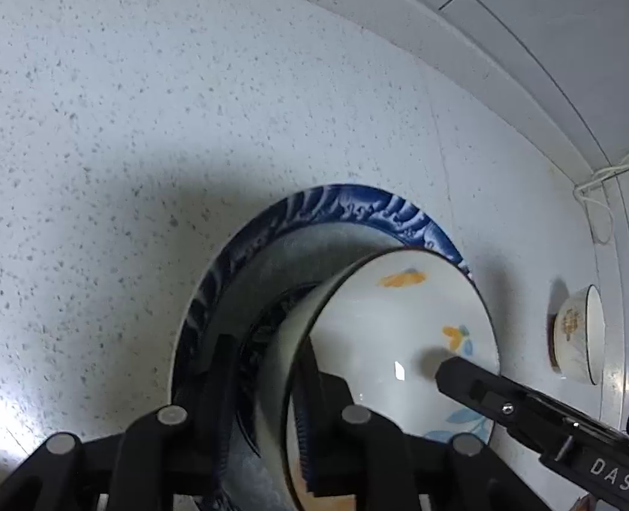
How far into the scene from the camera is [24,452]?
9.0 cm

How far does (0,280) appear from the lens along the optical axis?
0.099 m

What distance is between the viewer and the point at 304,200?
0.460 ft

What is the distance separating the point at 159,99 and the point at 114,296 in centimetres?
9.3

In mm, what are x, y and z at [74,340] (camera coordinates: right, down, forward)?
(-87, 32, 113)

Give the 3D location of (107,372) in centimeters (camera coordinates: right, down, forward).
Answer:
(-7.6, 4.4, 11.7)

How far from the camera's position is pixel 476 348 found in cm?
16.3

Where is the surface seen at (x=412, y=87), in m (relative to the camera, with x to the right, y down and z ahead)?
(0.083, -0.134, 0.271)

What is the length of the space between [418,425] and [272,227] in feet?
0.396

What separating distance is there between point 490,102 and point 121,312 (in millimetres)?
389

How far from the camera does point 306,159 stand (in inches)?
7.49

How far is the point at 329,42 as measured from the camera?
227 mm

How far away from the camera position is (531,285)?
320 mm

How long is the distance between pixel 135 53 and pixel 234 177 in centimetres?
8.3

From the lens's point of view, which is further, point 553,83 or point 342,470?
point 553,83

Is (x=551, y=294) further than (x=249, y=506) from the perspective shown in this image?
Yes

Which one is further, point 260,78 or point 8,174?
point 260,78

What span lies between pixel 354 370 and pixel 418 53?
26.8 cm

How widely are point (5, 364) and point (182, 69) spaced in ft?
0.516

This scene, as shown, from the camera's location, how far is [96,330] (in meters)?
0.118

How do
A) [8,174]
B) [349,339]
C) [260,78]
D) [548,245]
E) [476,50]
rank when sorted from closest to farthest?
1. [8,174]
2. [349,339]
3. [260,78]
4. [476,50]
5. [548,245]

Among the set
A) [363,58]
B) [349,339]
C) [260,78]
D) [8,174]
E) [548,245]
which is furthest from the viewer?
[548,245]

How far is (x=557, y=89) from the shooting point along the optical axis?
32.1 centimetres
